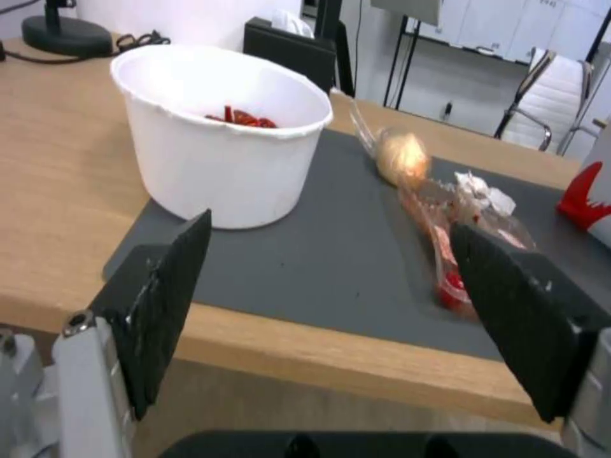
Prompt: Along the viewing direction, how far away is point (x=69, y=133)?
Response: Its depth is about 392 mm.

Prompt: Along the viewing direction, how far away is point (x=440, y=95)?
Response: Its depth is about 3010 mm.

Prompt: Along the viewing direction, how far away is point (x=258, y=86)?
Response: Its depth is about 440 mm.

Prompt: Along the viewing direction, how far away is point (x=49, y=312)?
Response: Its depth is about 228 mm.

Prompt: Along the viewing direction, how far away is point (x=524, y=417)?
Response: Its depth is about 259 mm.

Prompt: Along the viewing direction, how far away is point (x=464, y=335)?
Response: Its depth is about 291 mm.

